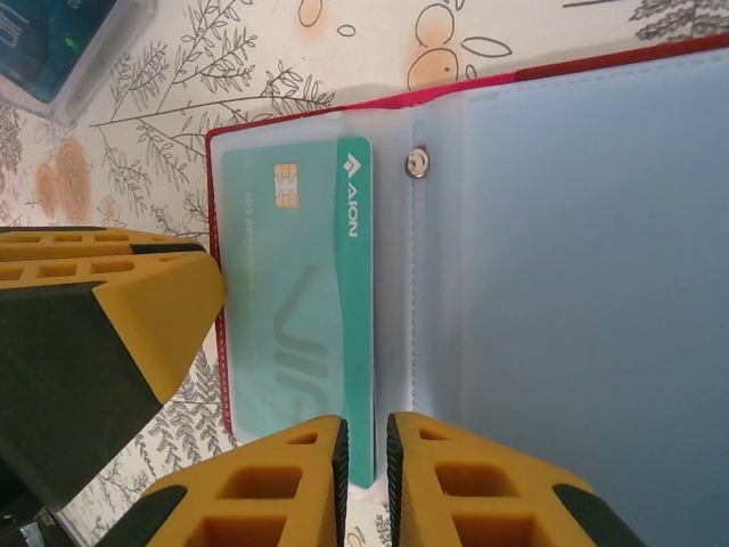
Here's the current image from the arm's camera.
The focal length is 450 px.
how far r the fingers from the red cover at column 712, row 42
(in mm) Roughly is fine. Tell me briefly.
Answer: Around 91 mm to the red cover.
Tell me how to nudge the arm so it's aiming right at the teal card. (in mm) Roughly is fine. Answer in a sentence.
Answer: 19 mm left and 37 mm up should do it.
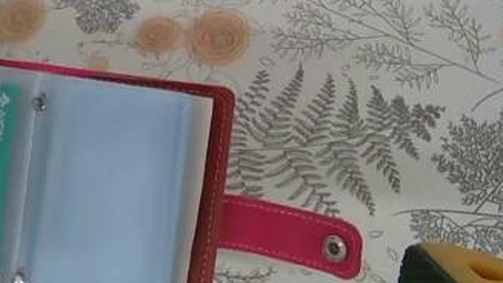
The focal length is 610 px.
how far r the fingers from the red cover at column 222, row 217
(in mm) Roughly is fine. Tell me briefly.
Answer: Around 150 mm to the red cover.
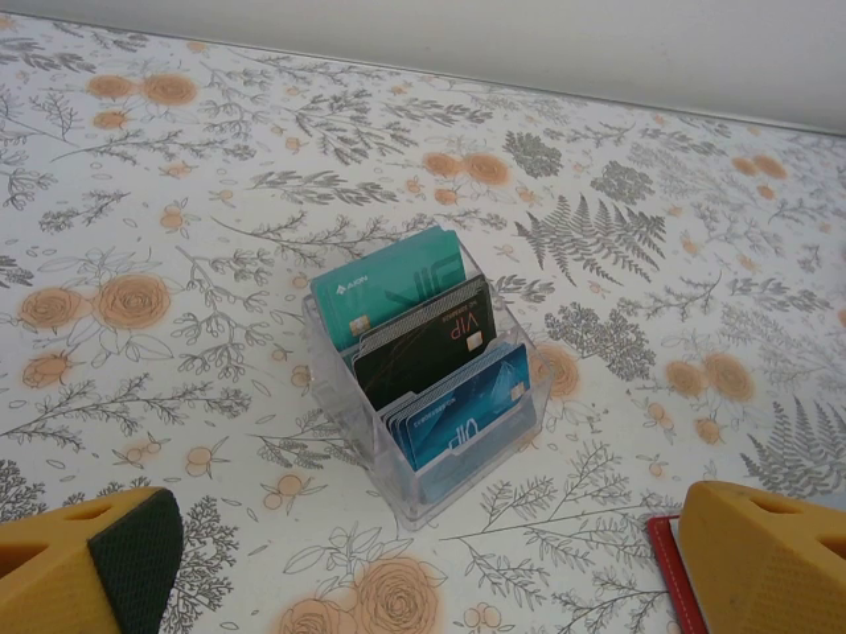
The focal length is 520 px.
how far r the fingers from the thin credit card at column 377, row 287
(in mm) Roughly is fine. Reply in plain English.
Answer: Around 185 mm to the thin credit card at column 377, row 287.
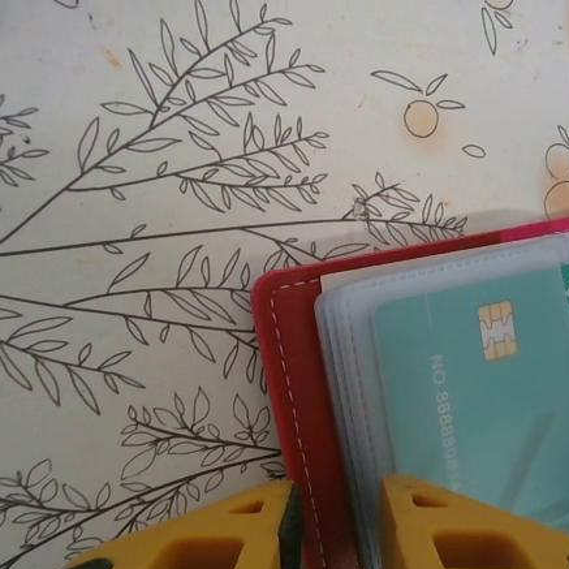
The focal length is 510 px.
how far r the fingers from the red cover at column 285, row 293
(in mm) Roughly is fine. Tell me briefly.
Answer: Around 40 mm to the red cover.
